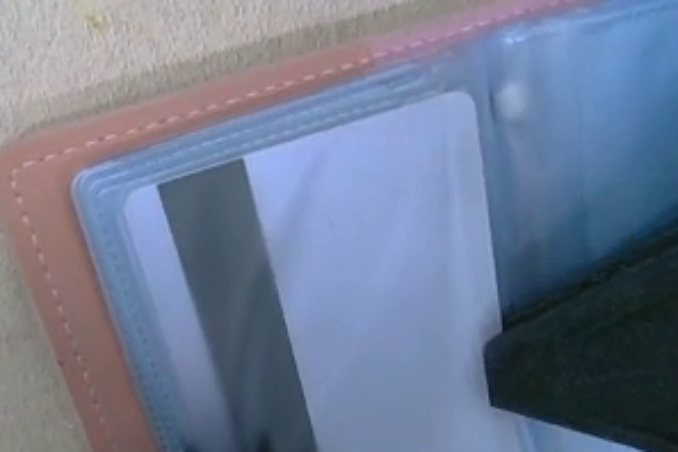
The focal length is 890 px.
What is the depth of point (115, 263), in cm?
13.6
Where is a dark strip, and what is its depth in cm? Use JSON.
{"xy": [211, 213], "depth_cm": 13.7}
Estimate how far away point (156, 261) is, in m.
0.137
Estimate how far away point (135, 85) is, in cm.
13.2
